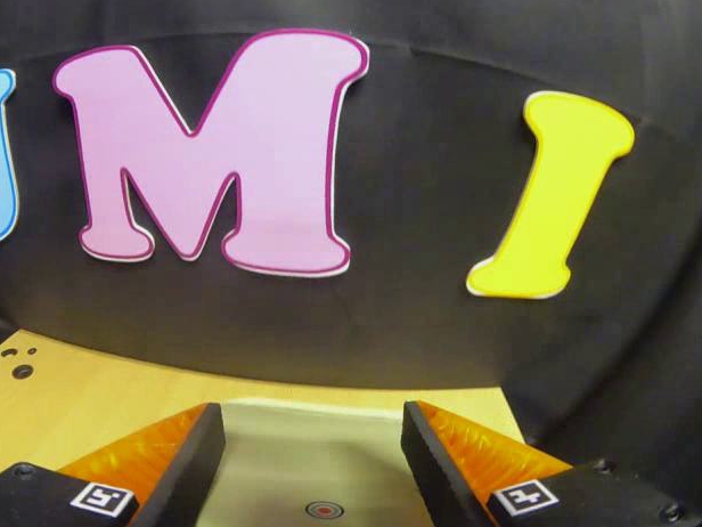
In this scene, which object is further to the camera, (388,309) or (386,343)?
(386,343)

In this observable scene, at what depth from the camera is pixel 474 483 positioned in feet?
0.271

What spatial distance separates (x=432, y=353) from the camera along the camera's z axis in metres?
0.528

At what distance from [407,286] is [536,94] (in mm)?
293

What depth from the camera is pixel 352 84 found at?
0.997 feet

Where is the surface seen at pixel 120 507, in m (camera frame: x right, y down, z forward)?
(-0.051, 0.065, 0.053)

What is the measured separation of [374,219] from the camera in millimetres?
388

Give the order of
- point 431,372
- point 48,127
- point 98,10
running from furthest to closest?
point 431,372, point 48,127, point 98,10

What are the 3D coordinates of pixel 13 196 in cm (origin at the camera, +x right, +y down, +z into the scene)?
(-47.4, -10.6, 34.3)

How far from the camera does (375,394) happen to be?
25.40 inches

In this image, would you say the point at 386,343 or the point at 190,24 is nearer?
the point at 190,24

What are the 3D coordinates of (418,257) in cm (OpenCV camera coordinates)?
(7.9, -0.8, 41.8)

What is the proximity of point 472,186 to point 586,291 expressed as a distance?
0.885ft

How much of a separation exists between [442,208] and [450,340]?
9.28 inches

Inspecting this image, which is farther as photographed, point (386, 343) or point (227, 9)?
point (386, 343)

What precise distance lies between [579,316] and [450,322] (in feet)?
0.716

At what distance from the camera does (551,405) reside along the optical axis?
618 mm

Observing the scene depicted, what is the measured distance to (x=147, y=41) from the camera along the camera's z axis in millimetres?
263

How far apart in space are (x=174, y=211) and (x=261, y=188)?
11.0 centimetres

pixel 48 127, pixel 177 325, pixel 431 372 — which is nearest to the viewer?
pixel 48 127

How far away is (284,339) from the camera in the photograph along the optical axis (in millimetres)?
515

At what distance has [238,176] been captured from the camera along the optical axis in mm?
354

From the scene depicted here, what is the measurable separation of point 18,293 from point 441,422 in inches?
29.69
